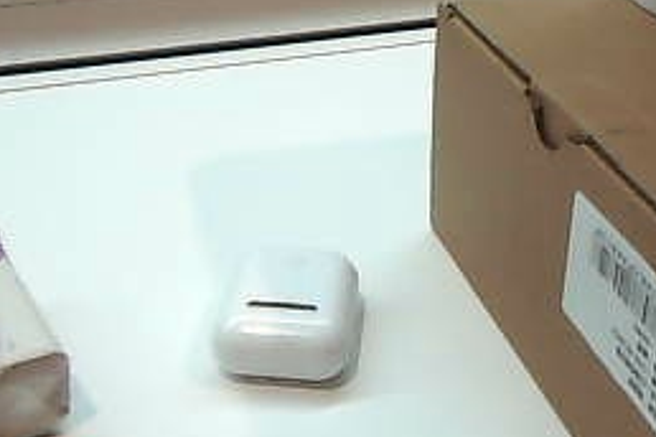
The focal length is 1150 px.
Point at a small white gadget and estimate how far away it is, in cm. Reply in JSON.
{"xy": [291, 316], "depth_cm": 34.5}
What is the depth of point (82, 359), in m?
0.36
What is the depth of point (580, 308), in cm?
31.4
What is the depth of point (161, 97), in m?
0.52
